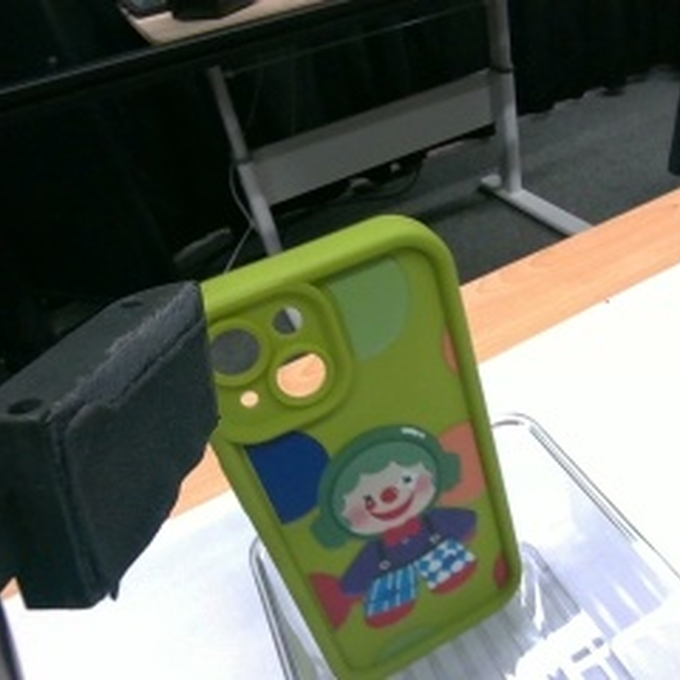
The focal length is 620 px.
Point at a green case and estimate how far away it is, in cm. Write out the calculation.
Position in the image: (352, 437)
Opposite edges: (230, 480), (487, 422)
Size in the image = sqrt((487 - 230)^2 + (480 - 422)^2) = 263 px
Actual size: about 7.6 cm
Depth = focal length * actual size / size in the image = 620 * 7.6 / 263 = 17.9 cm
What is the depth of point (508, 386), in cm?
32.8
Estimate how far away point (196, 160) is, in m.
1.609
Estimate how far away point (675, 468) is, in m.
0.272
